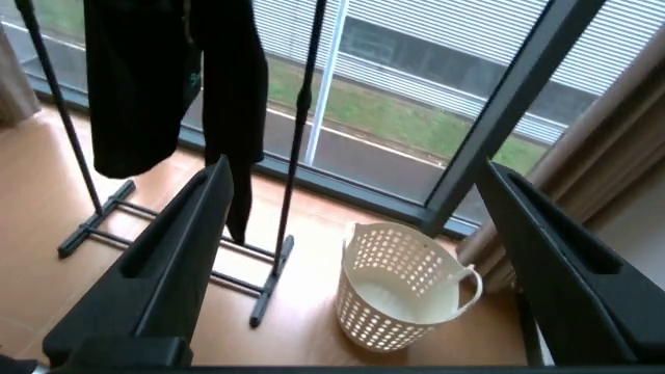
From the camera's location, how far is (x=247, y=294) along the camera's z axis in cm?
129.1

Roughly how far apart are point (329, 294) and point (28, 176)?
1.405 m

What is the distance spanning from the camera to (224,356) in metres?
1.132

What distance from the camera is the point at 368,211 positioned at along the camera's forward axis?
1.733 meters

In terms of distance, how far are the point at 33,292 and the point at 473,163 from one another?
166.0 centimetres

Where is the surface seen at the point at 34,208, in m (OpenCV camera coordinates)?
(-1.191, 0.073, 1.349)

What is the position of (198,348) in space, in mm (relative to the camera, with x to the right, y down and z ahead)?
(-433, 534, 1122)

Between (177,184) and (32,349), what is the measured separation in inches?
30.70

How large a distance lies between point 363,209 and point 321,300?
0.556m

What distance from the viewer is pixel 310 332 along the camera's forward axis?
1251mm

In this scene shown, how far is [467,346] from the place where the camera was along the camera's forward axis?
1.353 meters

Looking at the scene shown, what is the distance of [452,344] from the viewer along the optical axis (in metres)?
1.346

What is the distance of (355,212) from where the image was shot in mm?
1704

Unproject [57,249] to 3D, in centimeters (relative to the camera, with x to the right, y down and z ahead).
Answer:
(-100.2, 22.2, 123.3)

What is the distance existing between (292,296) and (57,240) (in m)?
0.925

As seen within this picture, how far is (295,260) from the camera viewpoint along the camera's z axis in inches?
56.66

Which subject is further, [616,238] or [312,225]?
[312,225]

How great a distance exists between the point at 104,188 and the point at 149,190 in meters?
0.182

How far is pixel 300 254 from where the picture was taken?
1.464 meters

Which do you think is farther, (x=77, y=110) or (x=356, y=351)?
(x=77, y=110)

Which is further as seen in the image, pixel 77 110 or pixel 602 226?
pixel 77 110
